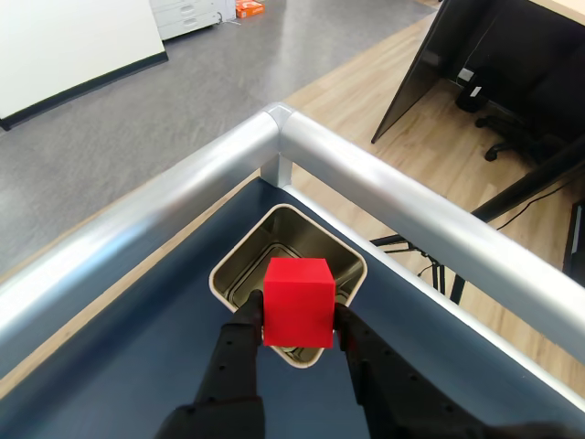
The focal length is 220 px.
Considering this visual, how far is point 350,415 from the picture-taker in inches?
6.54

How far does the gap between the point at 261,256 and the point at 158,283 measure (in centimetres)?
8.4

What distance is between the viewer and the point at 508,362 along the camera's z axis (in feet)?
0.60

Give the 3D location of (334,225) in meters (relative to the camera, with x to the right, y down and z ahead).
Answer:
(0.045, 0.006, 0.211)

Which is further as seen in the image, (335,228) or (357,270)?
(335,228)

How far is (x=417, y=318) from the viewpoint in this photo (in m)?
0.19

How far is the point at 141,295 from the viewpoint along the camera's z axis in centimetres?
17.5

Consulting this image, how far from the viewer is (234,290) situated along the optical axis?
0.18 meters

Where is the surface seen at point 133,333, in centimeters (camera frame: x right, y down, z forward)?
(-11.3, 8.5, 16.7)

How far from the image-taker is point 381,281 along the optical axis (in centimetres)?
19.7

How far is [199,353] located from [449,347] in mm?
200

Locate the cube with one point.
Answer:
(297, 300)

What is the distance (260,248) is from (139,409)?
137 mm

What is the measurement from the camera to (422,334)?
18.6cm

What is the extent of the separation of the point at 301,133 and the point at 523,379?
27.0cm

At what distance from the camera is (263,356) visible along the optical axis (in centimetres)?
17.3
